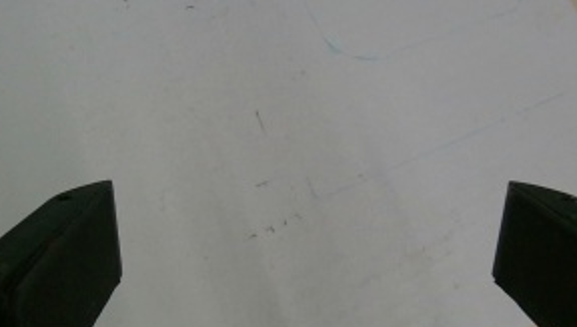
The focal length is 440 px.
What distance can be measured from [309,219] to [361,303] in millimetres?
57

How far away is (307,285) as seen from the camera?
9.88 inches

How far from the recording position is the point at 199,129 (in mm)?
264

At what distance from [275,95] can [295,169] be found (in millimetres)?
50

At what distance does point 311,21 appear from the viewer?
0.30 meters

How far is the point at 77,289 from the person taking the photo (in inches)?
2.96

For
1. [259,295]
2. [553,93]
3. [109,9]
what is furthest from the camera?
[553,93]

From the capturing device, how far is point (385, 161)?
0.922 feet

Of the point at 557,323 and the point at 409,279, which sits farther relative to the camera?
the point at 409,279

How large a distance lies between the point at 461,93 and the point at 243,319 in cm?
20.8

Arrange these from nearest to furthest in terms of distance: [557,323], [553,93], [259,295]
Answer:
1. [557,323]
2. [259,295]
3. [553,93]

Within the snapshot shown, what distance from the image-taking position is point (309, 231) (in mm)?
260

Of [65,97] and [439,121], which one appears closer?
[65,97]

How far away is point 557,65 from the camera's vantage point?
328 millimetres

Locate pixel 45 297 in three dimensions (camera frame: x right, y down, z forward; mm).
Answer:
(-38, 21, 65)

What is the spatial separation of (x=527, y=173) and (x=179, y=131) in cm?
23.0

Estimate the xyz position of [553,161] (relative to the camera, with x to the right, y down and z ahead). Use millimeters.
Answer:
(180, -1, 305)

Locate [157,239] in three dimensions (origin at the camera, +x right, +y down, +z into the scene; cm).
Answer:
(-7.4, 4.3, 24.2)

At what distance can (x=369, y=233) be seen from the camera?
0.874 ft

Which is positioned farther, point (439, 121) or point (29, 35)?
point (439, 121)

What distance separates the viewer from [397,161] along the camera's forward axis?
28.3 centimetres

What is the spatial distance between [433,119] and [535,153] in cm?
7.5

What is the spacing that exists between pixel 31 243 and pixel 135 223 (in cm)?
18.2
